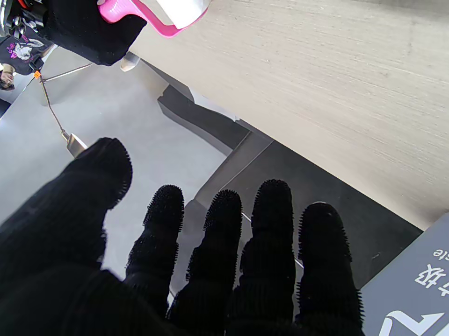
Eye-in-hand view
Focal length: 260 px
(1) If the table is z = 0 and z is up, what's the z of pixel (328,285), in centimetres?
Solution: about 14.0cm
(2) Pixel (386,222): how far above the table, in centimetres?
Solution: about 0.0cm
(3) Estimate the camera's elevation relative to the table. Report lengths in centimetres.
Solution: about 14.0cm
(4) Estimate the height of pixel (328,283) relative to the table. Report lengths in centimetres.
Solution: about 14.0cm
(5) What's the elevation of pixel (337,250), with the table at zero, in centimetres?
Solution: about 12.8cm
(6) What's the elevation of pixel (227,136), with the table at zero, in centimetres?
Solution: about 2.6cm
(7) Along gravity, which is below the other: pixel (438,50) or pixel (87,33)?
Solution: pixel (438,50)
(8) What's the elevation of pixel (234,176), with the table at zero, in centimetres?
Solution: about 9.5cm
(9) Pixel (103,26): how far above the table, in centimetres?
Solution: about 8.9cm
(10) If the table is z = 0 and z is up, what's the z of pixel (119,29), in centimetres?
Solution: about 7.7cm
